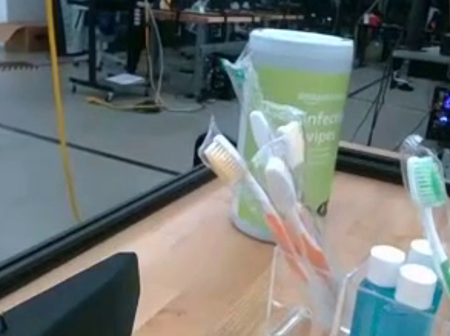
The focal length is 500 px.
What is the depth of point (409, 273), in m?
0.306
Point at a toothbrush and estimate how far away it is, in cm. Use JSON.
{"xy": [427, 191], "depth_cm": 28.9}
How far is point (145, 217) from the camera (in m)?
0.557
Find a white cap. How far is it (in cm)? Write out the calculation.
Location: (418, 278)
Edges: (411, 307), (421, 266)
Apparent size = sqrt((421 - 411)^2 + (307 - 266)^2) = 42 px
Actual size ≈ 2.6 cm
Distance = focal length * actual size / apparent size = 500 * 2.6 / 42 = 31.0 cm
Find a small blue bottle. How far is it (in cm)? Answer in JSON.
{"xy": [387, 258], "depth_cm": 32.2}
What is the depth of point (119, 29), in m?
5.057
